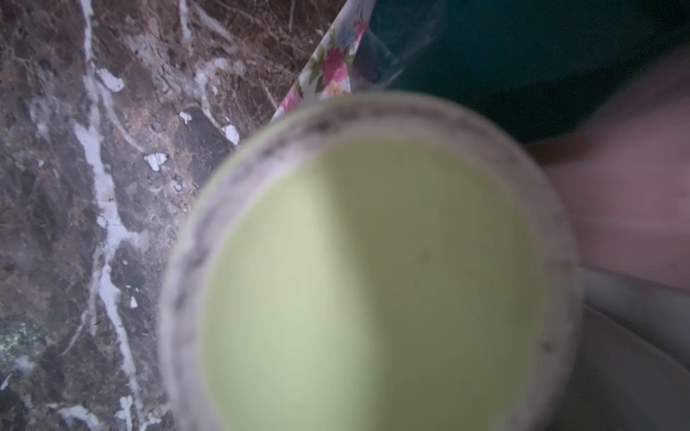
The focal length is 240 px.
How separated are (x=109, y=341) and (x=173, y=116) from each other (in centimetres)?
11.7

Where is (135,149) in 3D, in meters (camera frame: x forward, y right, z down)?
(0.121, -0.105, -0.030)

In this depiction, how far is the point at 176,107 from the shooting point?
0.398 feet

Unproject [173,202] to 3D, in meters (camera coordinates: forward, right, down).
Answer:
(0.126, -0.090, -0.005)

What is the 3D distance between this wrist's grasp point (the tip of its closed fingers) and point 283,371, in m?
0.067

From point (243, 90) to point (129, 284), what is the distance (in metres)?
0.113

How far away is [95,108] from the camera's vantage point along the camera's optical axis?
11.7 cm

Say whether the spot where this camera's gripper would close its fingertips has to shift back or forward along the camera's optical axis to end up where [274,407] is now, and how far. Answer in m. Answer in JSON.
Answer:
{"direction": "back", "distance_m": 0.060}

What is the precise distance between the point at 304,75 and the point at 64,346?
18.0cm

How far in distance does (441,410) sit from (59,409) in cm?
20.6

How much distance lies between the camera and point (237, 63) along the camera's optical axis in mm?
123

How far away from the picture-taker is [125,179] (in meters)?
0.122

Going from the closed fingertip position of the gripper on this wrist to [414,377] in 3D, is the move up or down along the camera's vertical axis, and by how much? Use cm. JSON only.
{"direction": "up", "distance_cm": 2.8}

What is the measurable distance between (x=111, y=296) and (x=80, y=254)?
2.5 cm

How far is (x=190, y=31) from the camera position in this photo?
118 mm

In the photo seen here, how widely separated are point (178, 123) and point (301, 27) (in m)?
0.078

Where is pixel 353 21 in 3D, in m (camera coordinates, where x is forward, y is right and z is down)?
(0.116, 0.004, -0.086)

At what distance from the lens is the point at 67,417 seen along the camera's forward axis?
13.0 cm

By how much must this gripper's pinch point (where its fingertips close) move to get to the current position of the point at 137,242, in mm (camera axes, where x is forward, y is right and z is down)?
(31, -108, -36)

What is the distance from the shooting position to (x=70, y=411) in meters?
0.130

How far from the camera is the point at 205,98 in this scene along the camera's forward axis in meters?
0.123

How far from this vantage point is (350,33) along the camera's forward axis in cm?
11.8
